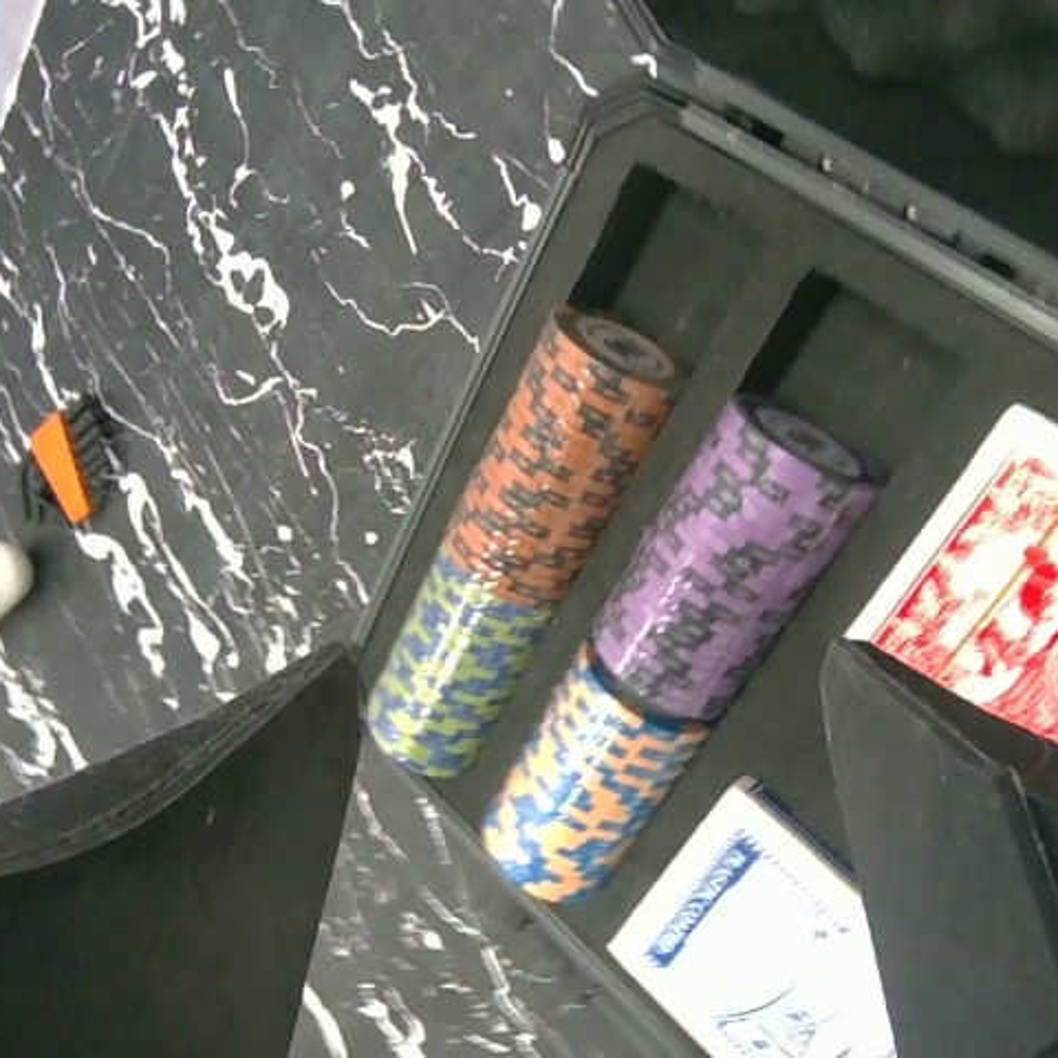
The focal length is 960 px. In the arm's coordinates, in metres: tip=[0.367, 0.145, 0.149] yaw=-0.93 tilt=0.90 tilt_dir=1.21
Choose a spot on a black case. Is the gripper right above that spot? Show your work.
Black case: pixel (834, 296)
Going straight down, the gripper lands at: (772, 585)
Offset right in the image ≈ 0.002 m
Offset up in the image ≈ 0.062 m
Image right, in the arm's axes = (cos(yaw), sin(yaw)) = (cos(-0.93), sin(-0.93)) = (0.598, -0.802)
Image up, in the arm's axes = (-sin(yaw), cos(yaw)) = (0.802, 0.598)
Move = offset right × image right + offset up × image up = 0.002 × (0.598, -0.802) + 0.062 × (0.802, 0.598) = (0.051, 0.035) m
New position = tip + move = (0.367, 0.145) + (0.051, 0.035) = (0.418, 0.180) m
Length of the move = √(0.051² + 0.035²) = 0.062 m
Lined up (within 0.02 m)? 0.062 ≥ 0.02, so no
